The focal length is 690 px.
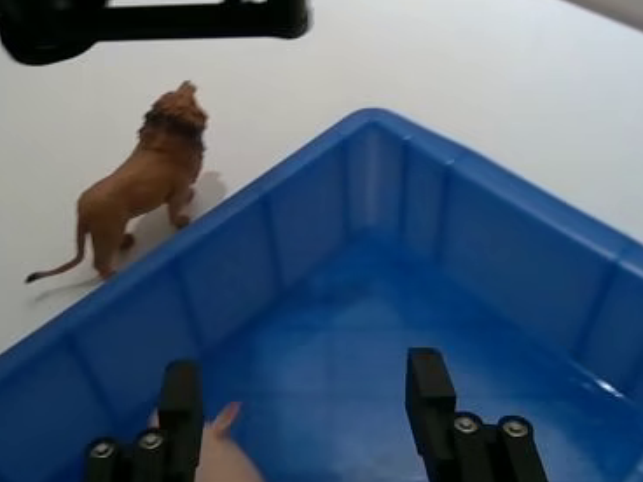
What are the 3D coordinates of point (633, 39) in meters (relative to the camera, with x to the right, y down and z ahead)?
(0.206, -0.134, 0.460)

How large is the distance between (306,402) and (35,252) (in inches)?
6.83

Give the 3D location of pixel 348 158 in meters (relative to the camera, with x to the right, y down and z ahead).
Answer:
(0.012, -0.038, 0.314)

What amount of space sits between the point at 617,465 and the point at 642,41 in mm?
300

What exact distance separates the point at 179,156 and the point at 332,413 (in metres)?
0.14

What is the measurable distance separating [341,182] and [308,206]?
22 millimetres

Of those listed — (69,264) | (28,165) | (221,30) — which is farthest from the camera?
(28,165)

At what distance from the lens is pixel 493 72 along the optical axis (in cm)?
44.8

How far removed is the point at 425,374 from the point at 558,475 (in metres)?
0.16

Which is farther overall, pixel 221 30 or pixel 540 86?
pixel 540 86

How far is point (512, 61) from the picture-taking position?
453mm

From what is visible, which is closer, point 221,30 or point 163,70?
point 221,30

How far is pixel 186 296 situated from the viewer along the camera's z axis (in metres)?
0.28

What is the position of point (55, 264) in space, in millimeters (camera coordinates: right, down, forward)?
(-141, 12, 357)

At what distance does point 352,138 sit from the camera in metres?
0.31

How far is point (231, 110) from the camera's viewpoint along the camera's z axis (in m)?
0.44

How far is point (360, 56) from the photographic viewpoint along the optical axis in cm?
46.7

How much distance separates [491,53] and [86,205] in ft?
0.94

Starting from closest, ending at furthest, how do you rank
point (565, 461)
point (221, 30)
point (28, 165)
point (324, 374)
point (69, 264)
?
point (221, 30) < point (565, 461) < point (324, 374) < point (69, 264) < point (28, 165)

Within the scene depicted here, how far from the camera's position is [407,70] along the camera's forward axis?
0.45m

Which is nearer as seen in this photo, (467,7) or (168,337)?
(168,337)

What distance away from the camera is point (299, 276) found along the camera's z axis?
334 millimetres

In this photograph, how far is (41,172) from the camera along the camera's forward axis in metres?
0.41
